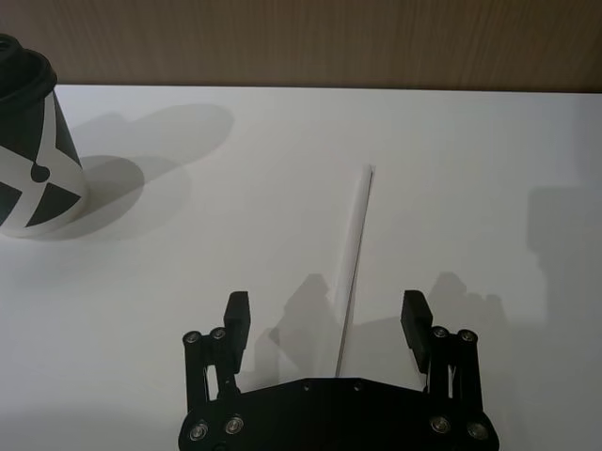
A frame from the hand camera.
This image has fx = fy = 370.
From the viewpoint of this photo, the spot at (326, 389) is 11.4 cm away.
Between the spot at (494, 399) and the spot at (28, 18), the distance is 48.7 cm.
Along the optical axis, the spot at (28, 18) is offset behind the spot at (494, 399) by 16.8 cm.
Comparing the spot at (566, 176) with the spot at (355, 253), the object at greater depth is the spot at (566, 176).
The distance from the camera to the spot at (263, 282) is 22.8 cm.
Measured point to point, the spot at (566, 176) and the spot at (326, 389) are 29.7 cm apart.
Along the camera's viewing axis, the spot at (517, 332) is 20.7 cm out.
